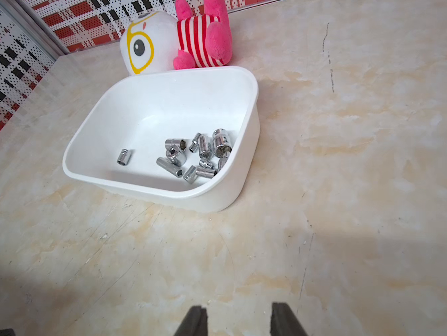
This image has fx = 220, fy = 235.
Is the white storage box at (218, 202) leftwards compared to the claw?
yes

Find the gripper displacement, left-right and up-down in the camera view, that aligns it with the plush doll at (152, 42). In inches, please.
5.2 inches to the left and 5.1 inches up

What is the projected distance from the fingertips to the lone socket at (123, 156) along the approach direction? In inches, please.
roughly 10.4 inches

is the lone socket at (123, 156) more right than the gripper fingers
no

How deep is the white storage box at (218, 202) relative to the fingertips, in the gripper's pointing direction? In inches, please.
roughly 5.6 inches

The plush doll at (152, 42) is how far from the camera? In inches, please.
roughly 13.8 inches

